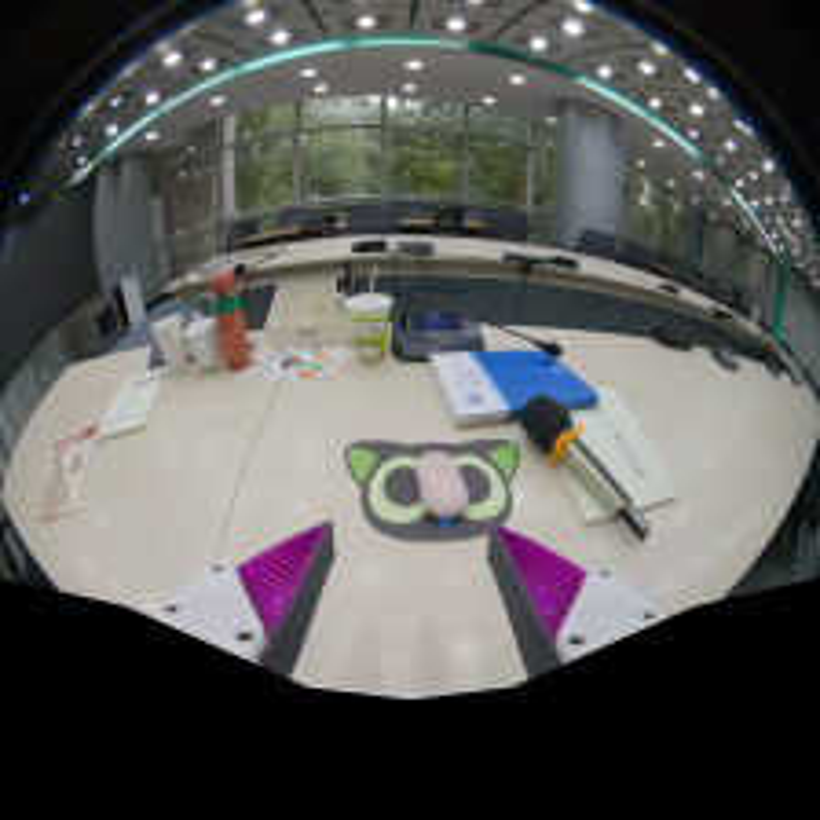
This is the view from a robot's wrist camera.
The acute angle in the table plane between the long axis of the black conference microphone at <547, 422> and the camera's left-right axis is 58 deg.
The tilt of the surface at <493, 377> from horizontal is 3 deg.
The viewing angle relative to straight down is 51 deg.
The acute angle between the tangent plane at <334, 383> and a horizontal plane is 0 deg.
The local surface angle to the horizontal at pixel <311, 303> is 30 deg.
